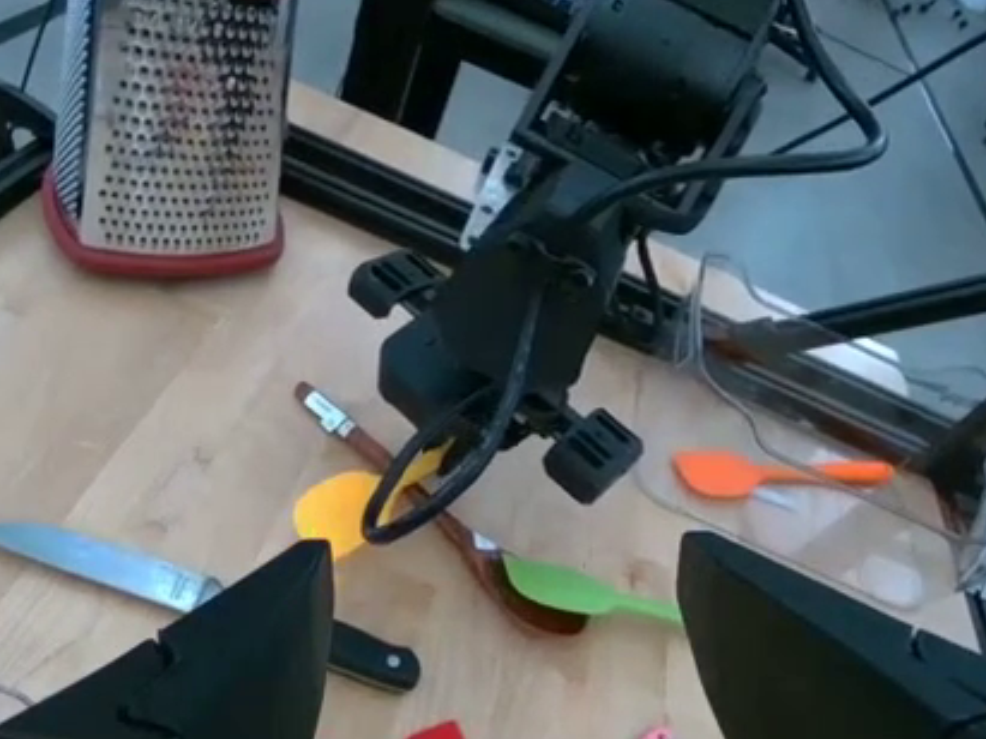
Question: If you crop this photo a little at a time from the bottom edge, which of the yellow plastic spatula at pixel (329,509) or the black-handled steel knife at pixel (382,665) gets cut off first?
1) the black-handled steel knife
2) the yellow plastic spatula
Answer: 1) the black-handled steel knife

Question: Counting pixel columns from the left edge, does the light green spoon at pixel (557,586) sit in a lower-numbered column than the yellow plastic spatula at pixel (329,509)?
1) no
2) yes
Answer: 1) no

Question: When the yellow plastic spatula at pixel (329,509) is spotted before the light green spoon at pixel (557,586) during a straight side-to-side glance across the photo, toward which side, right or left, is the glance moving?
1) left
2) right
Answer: 2) right

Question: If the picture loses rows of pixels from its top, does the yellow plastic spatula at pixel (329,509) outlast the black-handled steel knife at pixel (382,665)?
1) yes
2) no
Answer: 2) no

